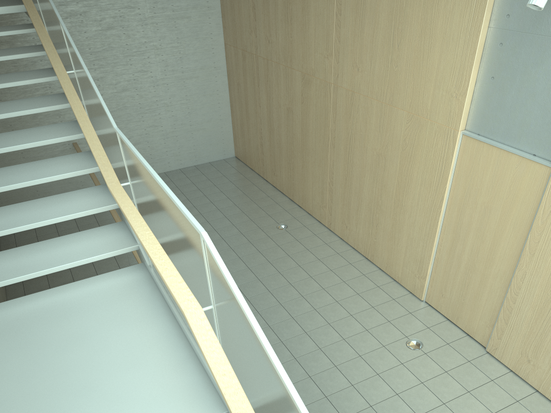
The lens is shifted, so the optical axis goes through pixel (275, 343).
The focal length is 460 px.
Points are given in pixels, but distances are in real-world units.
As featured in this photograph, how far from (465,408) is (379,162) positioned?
3112mm

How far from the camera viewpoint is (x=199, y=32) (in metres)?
8.05

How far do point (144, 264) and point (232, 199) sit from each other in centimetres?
488

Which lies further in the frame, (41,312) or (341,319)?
(341,319)

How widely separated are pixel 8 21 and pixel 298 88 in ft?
14.6

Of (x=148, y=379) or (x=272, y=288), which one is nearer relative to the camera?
(x=148, y=379)

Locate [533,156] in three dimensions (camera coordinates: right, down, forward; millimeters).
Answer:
(2179, -1581, 3861)

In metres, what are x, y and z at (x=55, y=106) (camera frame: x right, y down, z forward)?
(-2.16, -2.32, 4.48)

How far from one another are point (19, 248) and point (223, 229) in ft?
13.1

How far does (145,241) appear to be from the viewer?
2.39 metres

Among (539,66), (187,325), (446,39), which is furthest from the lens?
(446,39)

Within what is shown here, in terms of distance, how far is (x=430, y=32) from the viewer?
4.30m

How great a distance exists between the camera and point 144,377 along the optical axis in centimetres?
275

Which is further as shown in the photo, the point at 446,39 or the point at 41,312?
the point at 446,39

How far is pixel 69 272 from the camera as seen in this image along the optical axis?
6574mm

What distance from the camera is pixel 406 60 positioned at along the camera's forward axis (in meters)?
4.67

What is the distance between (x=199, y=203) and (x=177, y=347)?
5781 mm

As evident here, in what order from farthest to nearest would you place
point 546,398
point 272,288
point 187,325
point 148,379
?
point 272,288, point 546,398, point 187,325, point 148,379

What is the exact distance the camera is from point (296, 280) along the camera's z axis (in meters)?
6.20

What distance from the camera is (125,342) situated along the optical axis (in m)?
2.99

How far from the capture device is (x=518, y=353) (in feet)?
15.2

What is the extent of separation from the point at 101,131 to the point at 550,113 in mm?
3536

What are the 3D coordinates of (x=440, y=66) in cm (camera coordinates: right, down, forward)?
(157, -262, 433)
